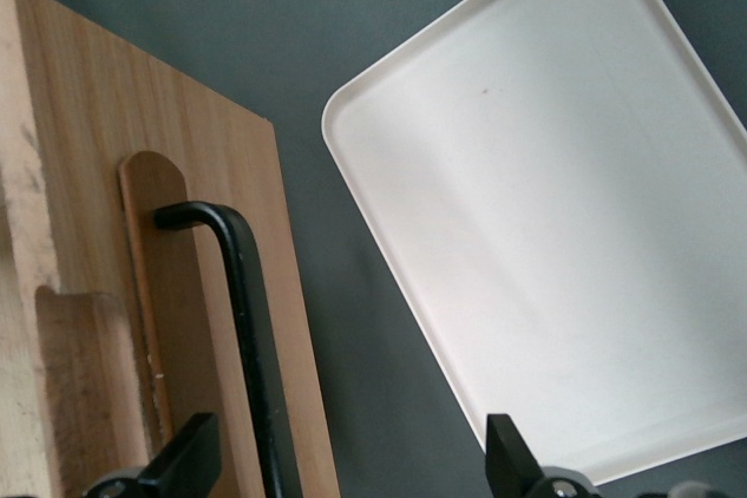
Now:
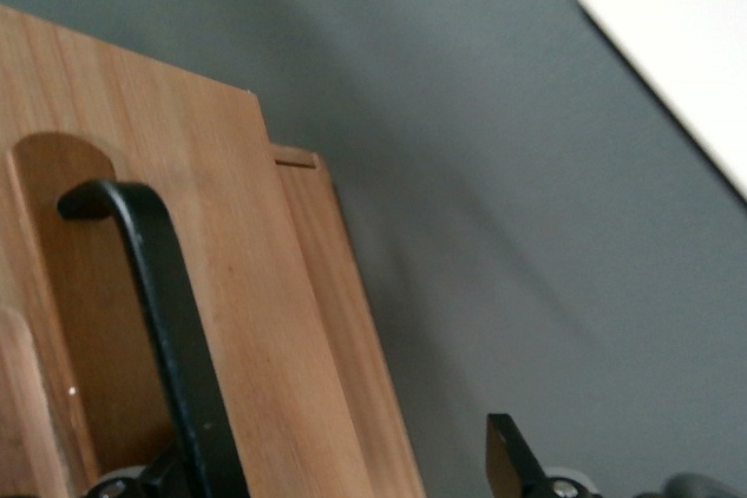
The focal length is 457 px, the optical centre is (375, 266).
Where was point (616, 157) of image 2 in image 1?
[336, 257]
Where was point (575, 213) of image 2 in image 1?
[307, 293]
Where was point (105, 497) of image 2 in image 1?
on the gripper
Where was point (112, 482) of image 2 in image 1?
on the gripper
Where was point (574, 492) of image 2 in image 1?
on the gripper
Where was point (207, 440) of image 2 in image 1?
on the gripper
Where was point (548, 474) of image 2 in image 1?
on the gripper
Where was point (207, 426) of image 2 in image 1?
on the gripper
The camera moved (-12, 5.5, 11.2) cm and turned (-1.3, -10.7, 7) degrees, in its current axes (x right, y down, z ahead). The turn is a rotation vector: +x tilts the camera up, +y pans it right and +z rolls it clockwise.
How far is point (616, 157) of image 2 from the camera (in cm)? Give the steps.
Same point in image 1: (336, 257)
Lens distortion: small
With the camera's turn undone = (336, 257) rotated by (1.3, 10.7, -7) degrees = (420, 246)
Shift in x = 420 − 616 = -196 px
Pixels from centre = 420 − 375 = 45 px
Depth = (focal length × move right − pixels from centre × move ahead) ÷ shift = (457 × (-12) − 45 × 11.2) ÷ (-196) = (-5484 − 504) ÷ (-196) = -5988 ÷ (-196) = 30.6 cm
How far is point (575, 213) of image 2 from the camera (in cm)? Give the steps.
Same point in image 1: (307, 293)
Lens distortion: small
With the camera's turn undone = (307, 293) rotated by (1.3, 10.7, -7) degrees = (396, 285)
Shift in x = 396 − 575 = -179 px
Pixels from centre = 396 − 375 = 21 px
Depth = (focal length × move right − pixels from centre × move ahead) ÷ shift = (457 × (-12) − 21 × 11.2) ÷ (-179) = (-5484 − 235.2) ÷ (-179) = -5719.2 ÷ (-179) = 32.0 cm
